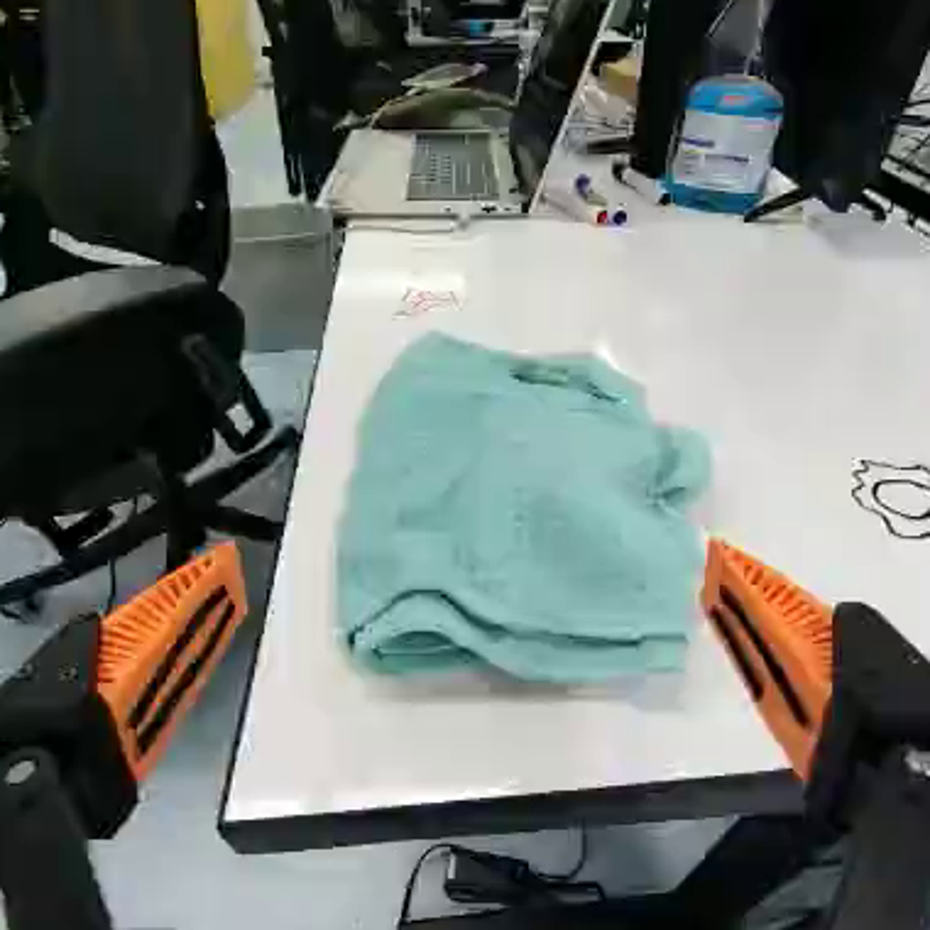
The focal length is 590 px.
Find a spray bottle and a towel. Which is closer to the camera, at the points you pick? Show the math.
Spray bottle: pixel (728, 128), depth ≈ 59.6 cm
Towel: pixel (527, 517), depth ≈ 26.9 cm
Compare the depths: 26.9 < 59.6
Closer: towel
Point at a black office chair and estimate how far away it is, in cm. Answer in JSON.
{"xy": [35, 395], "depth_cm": 72.1}
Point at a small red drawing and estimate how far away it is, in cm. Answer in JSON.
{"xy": [429, 299], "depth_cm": 47.8}
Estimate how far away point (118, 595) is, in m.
1.163
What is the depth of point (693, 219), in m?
0.632
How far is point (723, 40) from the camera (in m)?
0.579
